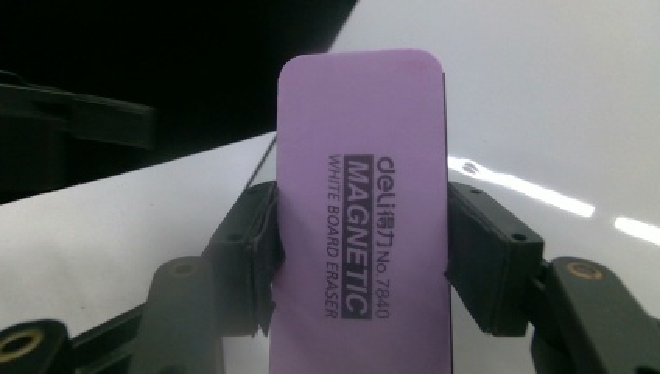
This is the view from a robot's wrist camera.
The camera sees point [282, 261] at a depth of 3.3 in.
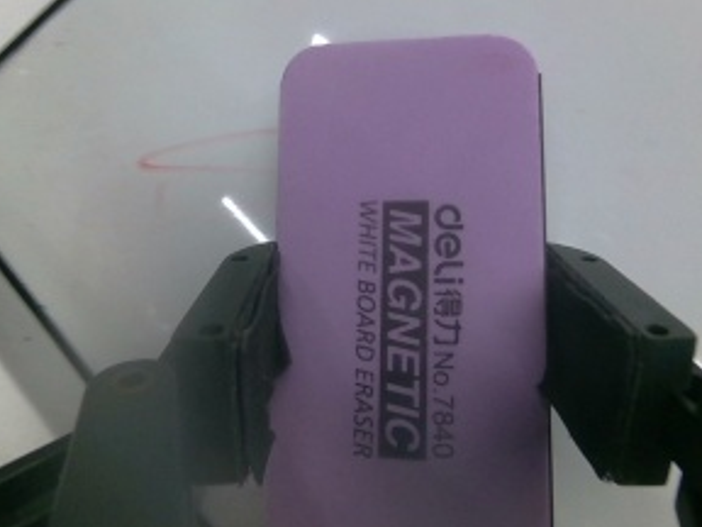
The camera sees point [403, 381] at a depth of 3.2 in.
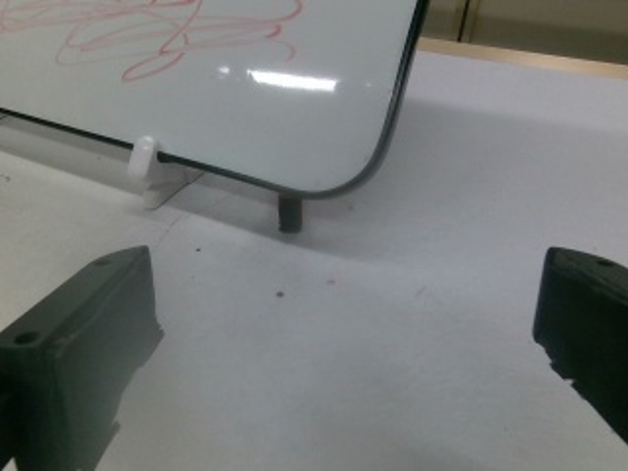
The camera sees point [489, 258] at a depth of 7.4 in.
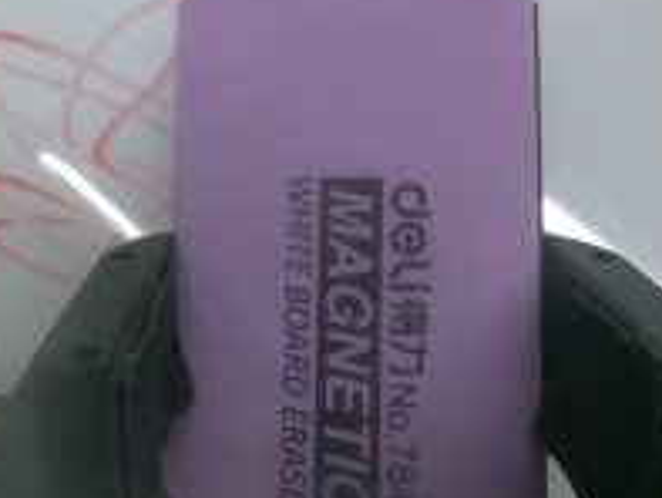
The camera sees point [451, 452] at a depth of 3.2 in.
